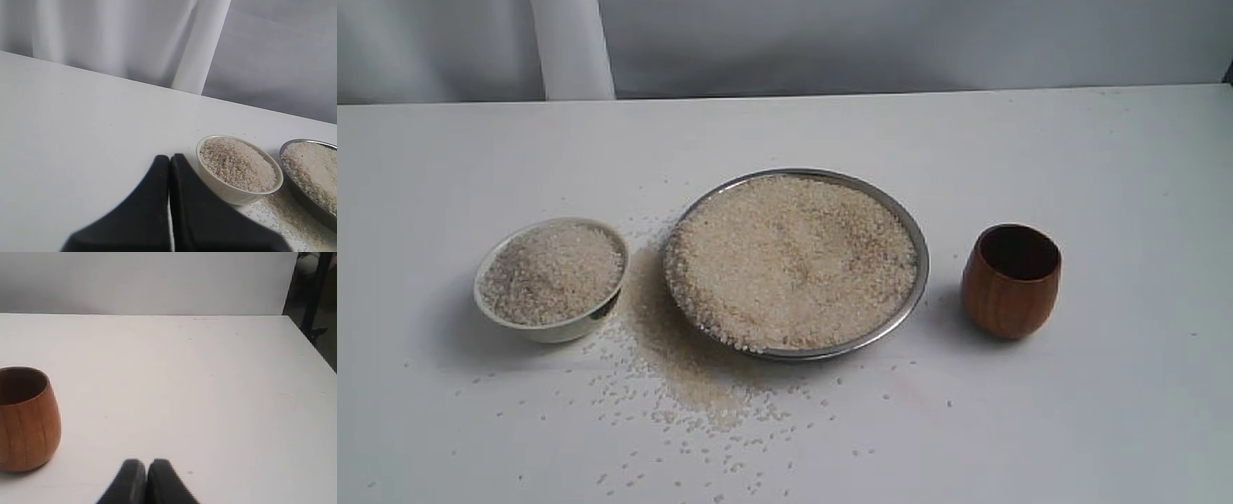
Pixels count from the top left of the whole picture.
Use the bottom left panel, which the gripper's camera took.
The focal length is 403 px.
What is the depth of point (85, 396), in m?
0.483
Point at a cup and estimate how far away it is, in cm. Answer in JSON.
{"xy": [14, 418], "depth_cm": 32.5}
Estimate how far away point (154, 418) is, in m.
0.449
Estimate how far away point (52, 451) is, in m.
0.370
